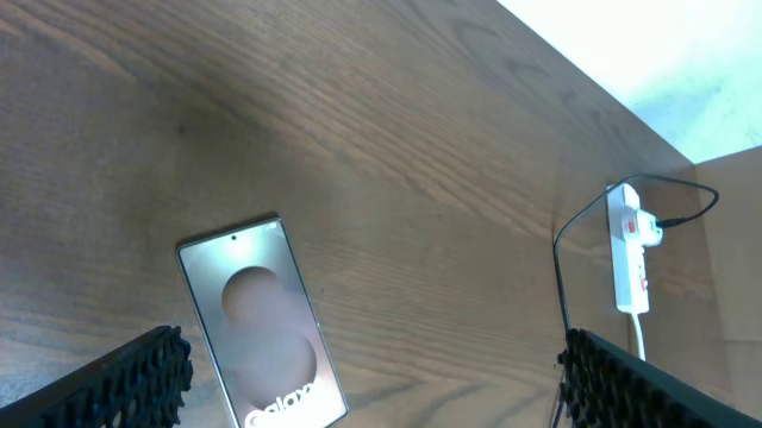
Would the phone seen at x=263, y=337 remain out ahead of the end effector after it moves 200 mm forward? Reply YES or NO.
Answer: NO.
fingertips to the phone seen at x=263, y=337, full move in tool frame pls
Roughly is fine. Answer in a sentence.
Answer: The gripper should go 3 in left, 5 in down and 6 in forward.
